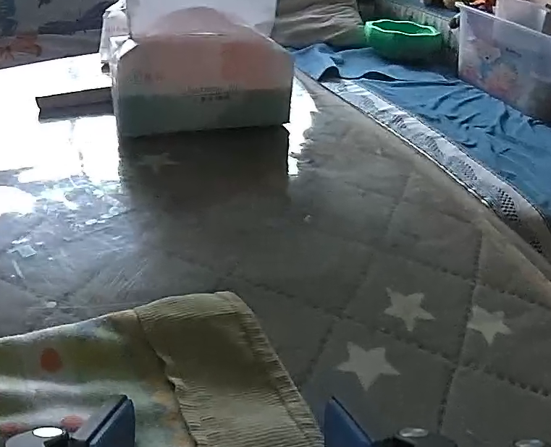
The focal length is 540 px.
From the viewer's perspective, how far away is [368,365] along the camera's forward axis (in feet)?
0.641

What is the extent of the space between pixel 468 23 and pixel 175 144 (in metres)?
1.492

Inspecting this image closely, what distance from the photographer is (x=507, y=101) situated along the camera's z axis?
1476 mm

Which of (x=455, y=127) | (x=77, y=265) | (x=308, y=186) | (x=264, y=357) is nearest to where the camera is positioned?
(x=264, y=357)

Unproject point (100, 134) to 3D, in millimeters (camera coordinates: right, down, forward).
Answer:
(-121, -65, 361)

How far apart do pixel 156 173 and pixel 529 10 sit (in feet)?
4.821

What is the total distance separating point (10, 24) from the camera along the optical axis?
5.204 ft

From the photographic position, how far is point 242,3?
0.383 metres

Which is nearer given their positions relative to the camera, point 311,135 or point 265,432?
point 265,432

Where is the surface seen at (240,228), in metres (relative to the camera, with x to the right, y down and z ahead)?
(-0.018, 0.002, 0.269)

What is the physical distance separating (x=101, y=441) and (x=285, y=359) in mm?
108

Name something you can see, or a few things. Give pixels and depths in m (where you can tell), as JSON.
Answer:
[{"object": "table", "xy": [447, 286], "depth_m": 0.241}, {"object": "ribbed olive cuff", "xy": [250, 416], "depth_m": 0.165}, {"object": "green bowl", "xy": [402, 37], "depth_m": 1.681}, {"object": "tissue box", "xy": [204, 77], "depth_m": 0.344}, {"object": "clear bin", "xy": [517, 61]}]

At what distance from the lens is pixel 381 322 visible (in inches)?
8.54

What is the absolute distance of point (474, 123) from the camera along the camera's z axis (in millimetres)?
1302

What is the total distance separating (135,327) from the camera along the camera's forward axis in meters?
0.193

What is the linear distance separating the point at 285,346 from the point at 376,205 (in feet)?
0.404

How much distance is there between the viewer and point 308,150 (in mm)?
355

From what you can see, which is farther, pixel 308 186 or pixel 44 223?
pixel 308 186
